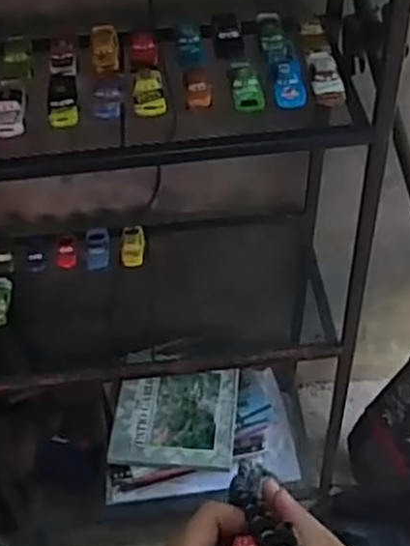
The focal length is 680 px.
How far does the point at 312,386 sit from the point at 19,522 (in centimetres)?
73.5

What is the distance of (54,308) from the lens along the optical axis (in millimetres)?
1414

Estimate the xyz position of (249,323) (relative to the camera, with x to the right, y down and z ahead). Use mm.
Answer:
(98, 106, 1485)

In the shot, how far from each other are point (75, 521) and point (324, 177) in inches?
36.17

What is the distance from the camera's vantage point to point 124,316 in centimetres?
147.9

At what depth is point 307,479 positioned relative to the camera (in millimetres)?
1414

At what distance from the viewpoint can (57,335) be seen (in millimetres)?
1439

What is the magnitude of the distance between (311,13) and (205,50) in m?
0.17

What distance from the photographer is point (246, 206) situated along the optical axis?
1.19 metres

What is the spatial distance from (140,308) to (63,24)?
676mm

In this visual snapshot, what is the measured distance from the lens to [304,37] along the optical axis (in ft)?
2.71

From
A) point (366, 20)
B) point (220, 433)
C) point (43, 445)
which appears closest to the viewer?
point (366, 20)

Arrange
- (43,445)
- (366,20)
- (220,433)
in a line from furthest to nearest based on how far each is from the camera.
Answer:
(43,445), (220,433), (366,20)

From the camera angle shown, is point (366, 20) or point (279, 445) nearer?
point (366, 20)

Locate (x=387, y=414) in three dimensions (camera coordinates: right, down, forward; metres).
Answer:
(0.412, 0.315, 1.557)

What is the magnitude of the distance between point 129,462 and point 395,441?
24.27 inches

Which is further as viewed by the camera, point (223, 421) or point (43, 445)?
point (43, 445)

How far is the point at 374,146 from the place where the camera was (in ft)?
2.46

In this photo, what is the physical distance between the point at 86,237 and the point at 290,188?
14.19 inches

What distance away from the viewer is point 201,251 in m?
1.32

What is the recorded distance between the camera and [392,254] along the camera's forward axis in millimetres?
1342

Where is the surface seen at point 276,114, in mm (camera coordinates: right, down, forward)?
(108, -242, 1016)
